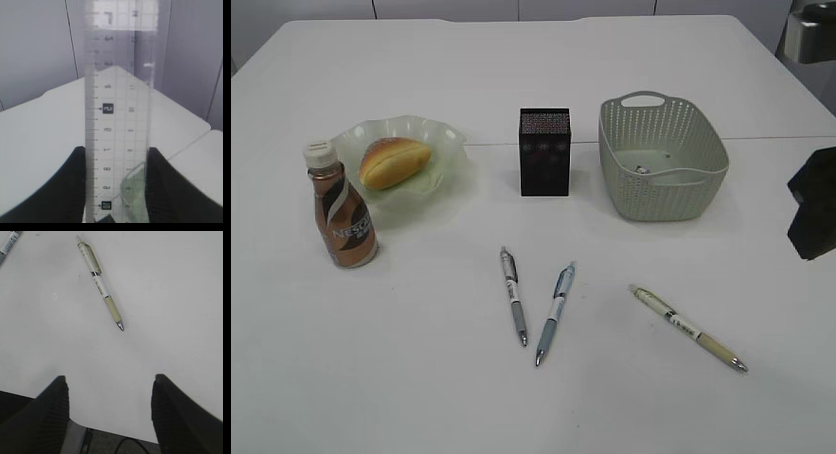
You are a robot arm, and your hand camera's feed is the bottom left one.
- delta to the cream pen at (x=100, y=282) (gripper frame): left by 0 inches, then up by 0 inches, then forward by 9 inches
